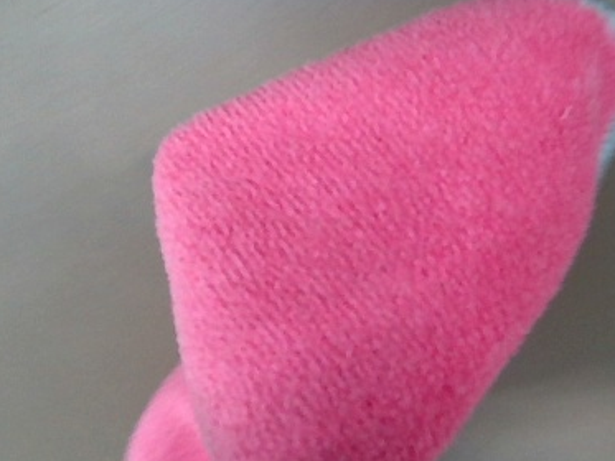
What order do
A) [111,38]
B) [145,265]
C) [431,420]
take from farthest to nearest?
1. [145,265]
2. [111,38]
3. [431,420]

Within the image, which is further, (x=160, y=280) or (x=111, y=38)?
(x=160, y=280)

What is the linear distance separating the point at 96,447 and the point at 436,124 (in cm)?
17.6

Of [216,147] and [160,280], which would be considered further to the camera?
[160,280]

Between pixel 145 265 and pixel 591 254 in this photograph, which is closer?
pixel 591 254

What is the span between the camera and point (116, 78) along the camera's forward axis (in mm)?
165

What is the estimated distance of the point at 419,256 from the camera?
0.384 ft

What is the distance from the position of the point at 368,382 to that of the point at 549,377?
0.306 ft

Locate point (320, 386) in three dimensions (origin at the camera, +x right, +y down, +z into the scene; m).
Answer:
(0.002, 0.027, 0.110)

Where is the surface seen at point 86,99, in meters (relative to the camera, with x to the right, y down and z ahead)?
(-0.057, -0.034, 0.169)

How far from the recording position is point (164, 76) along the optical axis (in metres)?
0.163

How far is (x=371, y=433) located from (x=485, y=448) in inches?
4.10

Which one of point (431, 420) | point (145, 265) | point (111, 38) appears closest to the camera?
point (431, 420)

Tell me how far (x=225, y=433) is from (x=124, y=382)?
11.3cm

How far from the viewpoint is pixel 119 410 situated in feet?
0.714

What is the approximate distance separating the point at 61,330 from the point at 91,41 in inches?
3.70

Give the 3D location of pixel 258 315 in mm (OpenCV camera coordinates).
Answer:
(-9, 15, 115)

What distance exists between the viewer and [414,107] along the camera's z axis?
4.86 inches

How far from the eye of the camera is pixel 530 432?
19.0 centimetres

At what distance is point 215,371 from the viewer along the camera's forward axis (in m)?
0.113

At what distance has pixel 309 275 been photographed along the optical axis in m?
0.116

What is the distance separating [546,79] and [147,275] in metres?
0.123

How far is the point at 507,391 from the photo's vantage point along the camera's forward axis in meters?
0.185
